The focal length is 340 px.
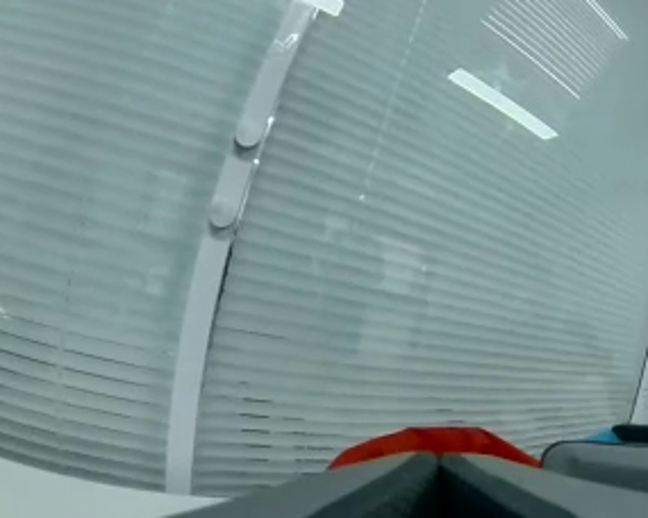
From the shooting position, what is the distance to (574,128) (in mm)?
544

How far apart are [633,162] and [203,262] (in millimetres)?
929

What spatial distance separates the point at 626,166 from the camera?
59.2cm

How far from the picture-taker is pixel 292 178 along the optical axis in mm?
427

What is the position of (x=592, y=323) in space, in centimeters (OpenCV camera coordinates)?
(56.0, 13.8, 56.9)

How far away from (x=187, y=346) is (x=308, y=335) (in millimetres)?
142

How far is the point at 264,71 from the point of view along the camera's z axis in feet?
1.320

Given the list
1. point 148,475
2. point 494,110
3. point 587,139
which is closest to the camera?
point 148,475

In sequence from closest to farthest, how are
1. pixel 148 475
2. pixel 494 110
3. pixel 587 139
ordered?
pixel 148 475, pixel 494 110, pixel 587 139

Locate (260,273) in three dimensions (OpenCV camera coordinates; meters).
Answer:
(-0.076, 0.017, 0.421)

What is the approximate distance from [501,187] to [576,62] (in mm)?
394

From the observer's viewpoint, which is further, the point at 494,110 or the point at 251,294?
the point at 494,110

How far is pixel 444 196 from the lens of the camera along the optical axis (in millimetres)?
476

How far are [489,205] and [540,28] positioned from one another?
16.18 inches

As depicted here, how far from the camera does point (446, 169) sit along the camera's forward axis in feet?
1.564

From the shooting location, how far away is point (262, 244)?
1.378 ft

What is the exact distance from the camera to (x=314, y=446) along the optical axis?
1.429ft

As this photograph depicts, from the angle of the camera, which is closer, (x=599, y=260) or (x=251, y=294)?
(x=251, y=294)

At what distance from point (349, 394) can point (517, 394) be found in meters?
0.324

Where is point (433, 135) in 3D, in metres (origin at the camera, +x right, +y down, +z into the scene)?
(0.151, -0.185, 0.470)

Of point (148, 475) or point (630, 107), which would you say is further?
point (630, 107)

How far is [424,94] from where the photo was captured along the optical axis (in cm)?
46.5

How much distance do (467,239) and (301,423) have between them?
1.166 ft
